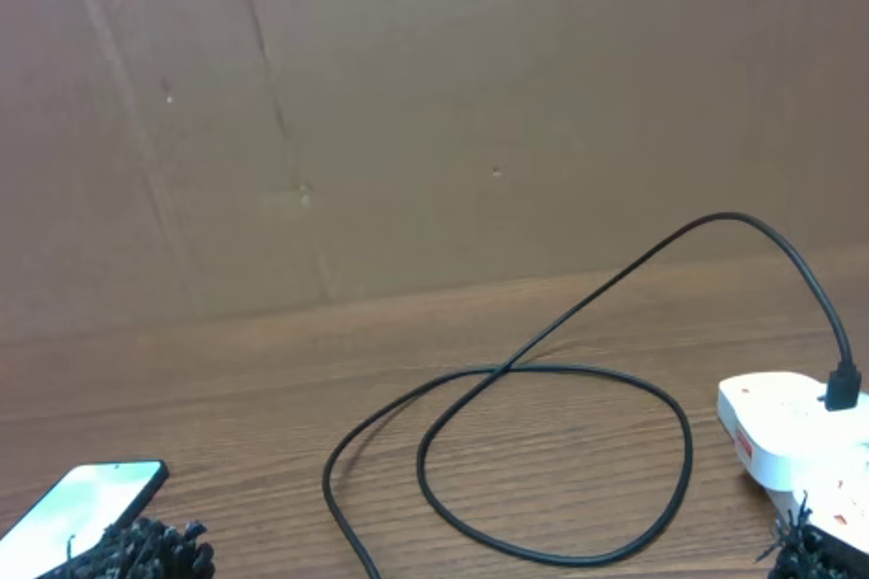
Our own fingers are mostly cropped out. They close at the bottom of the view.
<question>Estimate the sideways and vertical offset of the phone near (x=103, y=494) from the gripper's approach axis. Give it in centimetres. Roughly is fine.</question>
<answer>26 centimetres to the left / 19 centimetres down</answer>
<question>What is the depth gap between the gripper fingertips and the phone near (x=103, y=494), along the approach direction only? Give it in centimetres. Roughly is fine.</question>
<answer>24 centimetres</answer>
